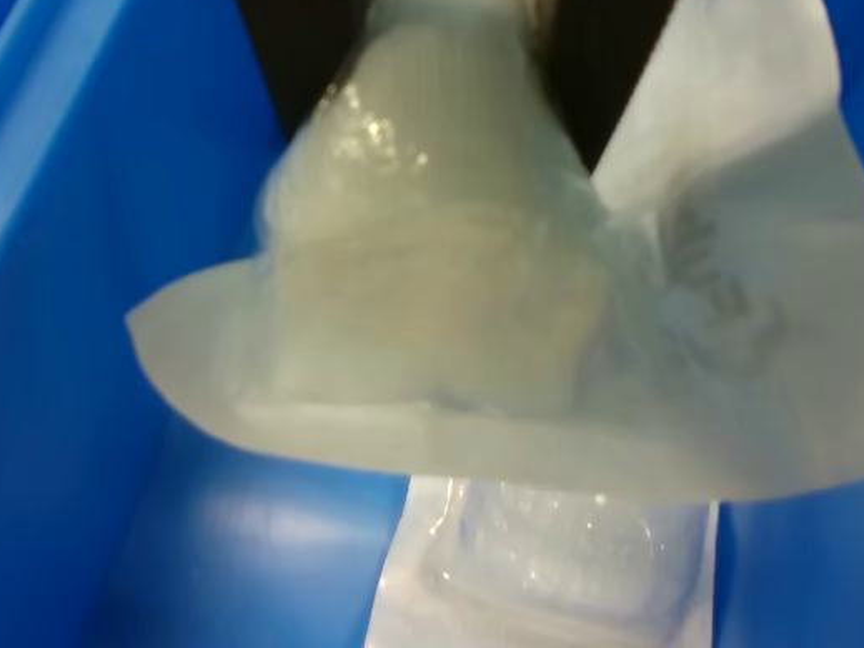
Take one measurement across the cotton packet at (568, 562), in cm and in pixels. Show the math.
Physical size ≈ 6.7 cm
Edges: (387, 562), (713, 562)
Apparent size = 713 - 387 = 326 px
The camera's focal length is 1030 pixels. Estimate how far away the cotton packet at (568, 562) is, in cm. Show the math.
Distance = focal length * physical size / apparent size = 1030 * 6.7 / 326 = 21.2 cm
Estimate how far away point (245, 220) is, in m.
0.263
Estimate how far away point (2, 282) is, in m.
0.132
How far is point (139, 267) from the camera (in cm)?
18.6
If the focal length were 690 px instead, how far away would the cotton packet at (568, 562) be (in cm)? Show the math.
Distance = focal length * physical size / apparent size = 690 * 6.7 / 326 = 14.2 cm
